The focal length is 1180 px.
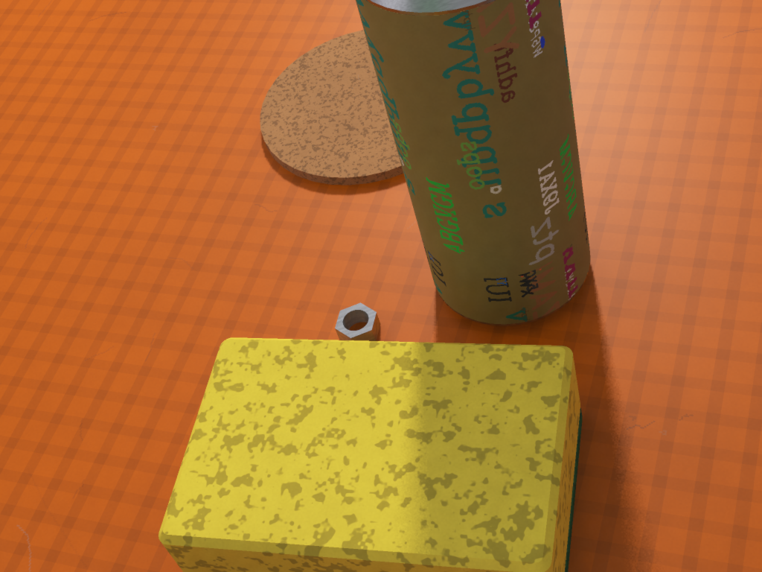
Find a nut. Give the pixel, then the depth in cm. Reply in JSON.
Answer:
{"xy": [356, 317], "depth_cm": 39.8}

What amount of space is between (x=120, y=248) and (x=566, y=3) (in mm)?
206

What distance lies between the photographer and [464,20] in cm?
28.8

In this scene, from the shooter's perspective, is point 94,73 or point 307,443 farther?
point 94,73

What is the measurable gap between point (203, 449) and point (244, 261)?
0.356 ft

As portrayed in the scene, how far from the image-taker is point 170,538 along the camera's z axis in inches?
12.60

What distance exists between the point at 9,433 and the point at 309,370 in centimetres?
12.2

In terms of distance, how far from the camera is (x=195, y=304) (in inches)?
16.57

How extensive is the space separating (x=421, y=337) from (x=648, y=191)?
96 mm

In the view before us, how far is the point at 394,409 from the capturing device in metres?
0.331

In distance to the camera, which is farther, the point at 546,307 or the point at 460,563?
the point at 546,307

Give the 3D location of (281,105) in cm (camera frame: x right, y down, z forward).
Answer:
(-4.0, -7.3, 47.5)

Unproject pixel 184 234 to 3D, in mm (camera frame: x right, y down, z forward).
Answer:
(-74, -19, 445)

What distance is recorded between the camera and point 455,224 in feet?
1.140

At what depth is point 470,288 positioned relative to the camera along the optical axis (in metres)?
0.370

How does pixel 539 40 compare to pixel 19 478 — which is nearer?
pixel 539 40

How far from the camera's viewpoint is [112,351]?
415mm

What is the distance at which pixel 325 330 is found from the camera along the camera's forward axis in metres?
0.401
